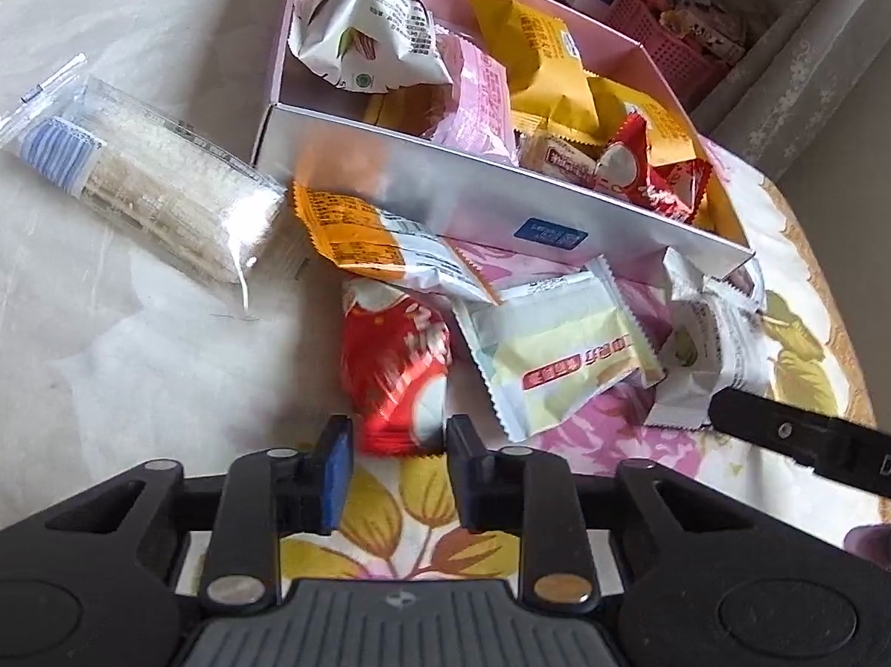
[request] how wide would u say the red snack packet located at (396, 356) is
a: 21 millimeters
b: 13 millimeters
c: 49 millimeters
d: 32 millimeters
[reply] d
[request] The red snack packet located at (396, 356) or the pink packet located at (475, 124): which one is farther away from the camera?
a: the red snack packet
b: the pink packet
[reply] b
